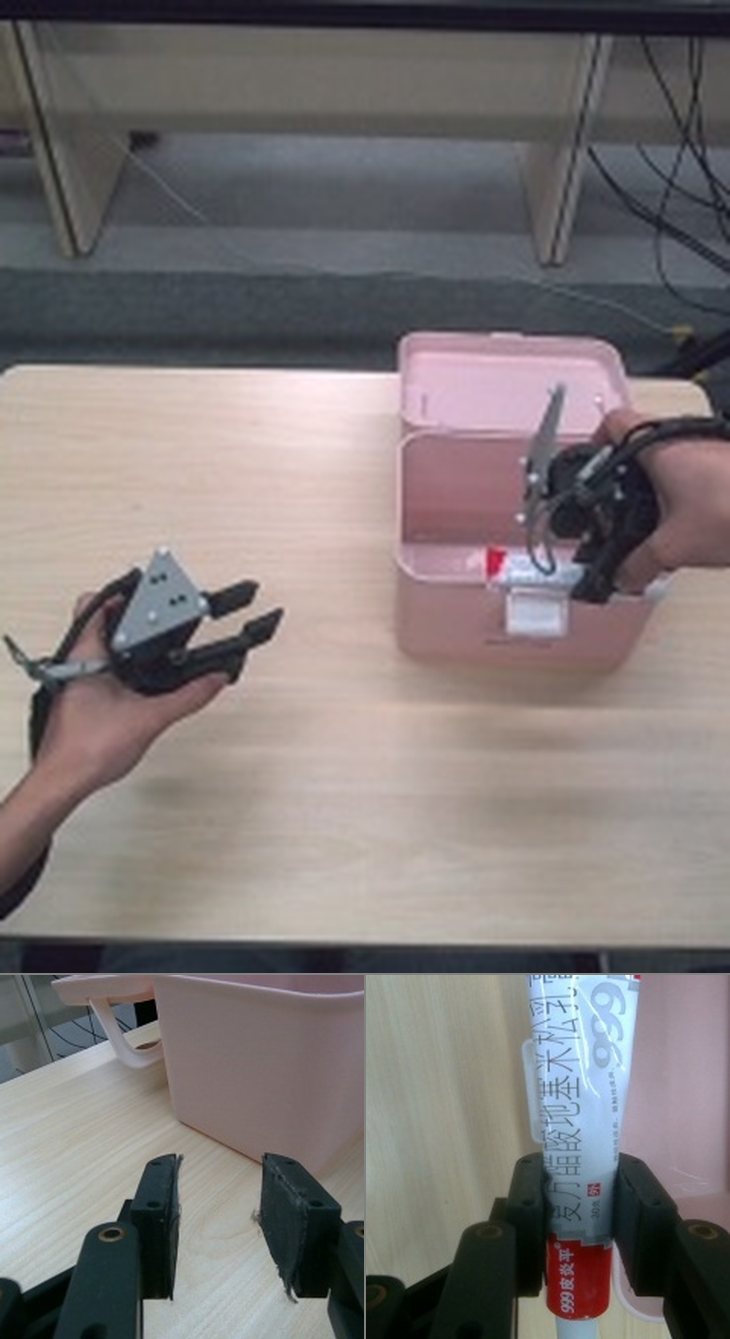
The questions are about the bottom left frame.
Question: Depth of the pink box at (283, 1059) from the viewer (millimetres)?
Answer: approx. 184 millimetres

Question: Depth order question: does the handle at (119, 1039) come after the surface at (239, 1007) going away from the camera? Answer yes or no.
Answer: yes

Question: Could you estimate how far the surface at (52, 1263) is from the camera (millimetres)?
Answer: approx. 204 millimetres

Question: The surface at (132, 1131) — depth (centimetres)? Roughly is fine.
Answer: approx. 30 centimetres

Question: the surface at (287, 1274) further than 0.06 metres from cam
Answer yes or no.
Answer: yes

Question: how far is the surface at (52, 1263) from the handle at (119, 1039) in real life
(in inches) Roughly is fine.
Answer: approx. 8 inches

